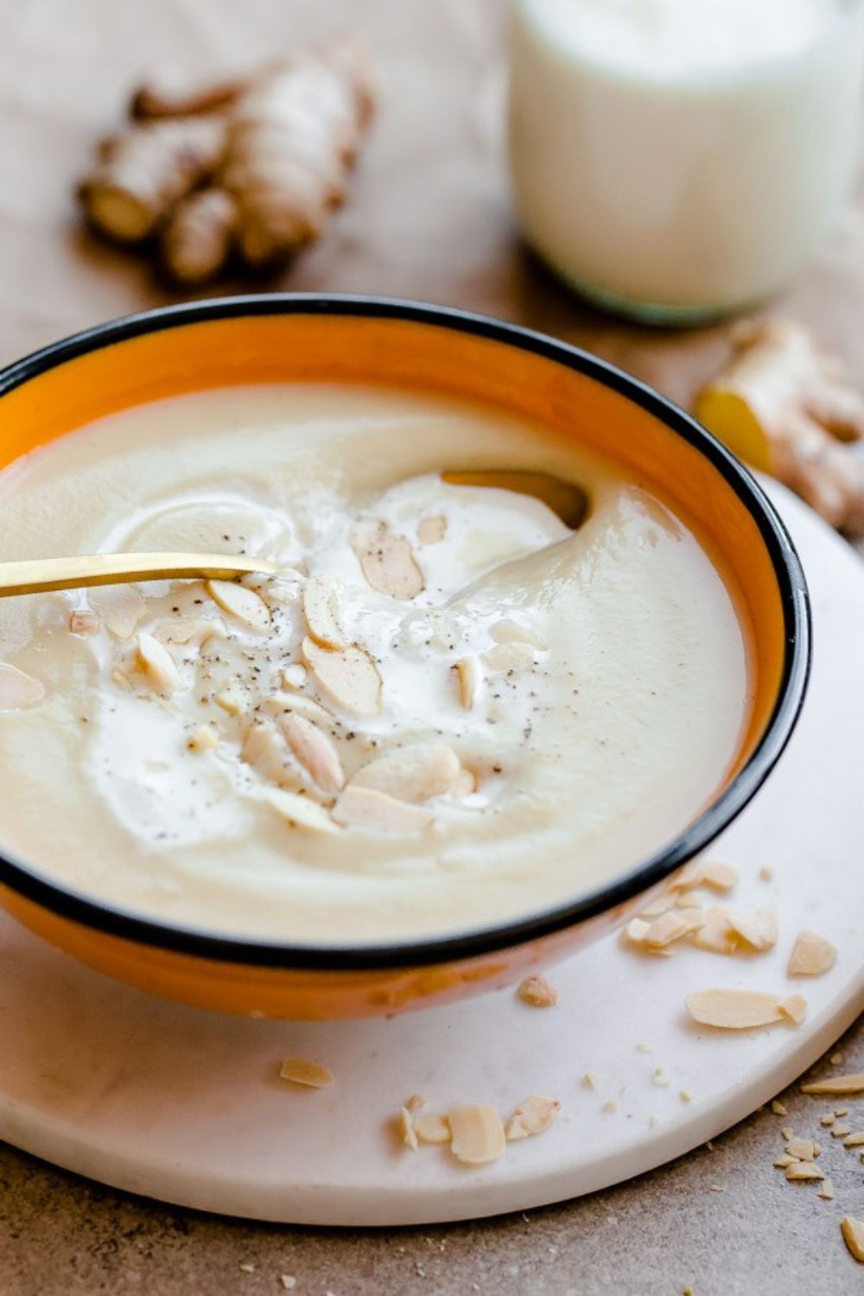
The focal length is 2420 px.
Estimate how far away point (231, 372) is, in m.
0.515
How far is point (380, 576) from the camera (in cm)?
47.6
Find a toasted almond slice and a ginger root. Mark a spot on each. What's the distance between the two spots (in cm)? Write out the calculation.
Toasted almond slice: pixel (411, 772), depth ≈ 43.4 cm
Ginger root: pixel (235, 163), depth ≈ 66.0 cm
Gap in the image plane ≈ 16.2 cm
Depth gap = 66.0 - 43.4 = 22.6 cm
Straight-line distance = √(gap in the image plane² + depth gap²) = √(16.2² + 22.6²) = 27.8 cm
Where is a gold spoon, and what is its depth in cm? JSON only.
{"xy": [530, 485], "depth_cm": 50.3}
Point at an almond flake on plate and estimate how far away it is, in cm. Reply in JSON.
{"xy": [734, 1008], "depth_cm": 45.1}
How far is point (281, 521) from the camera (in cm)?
48.6
